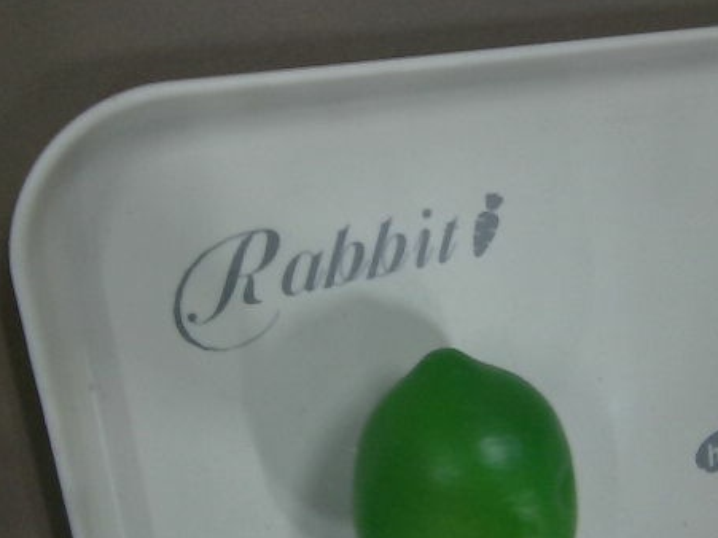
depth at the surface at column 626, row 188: 21.3 cm
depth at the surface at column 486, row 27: 18.4 cm
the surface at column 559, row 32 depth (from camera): 19.3 cm
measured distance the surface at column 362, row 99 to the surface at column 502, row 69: 3.6 cm
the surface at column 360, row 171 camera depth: 18.0 cm
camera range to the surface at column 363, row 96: 17.3 cm
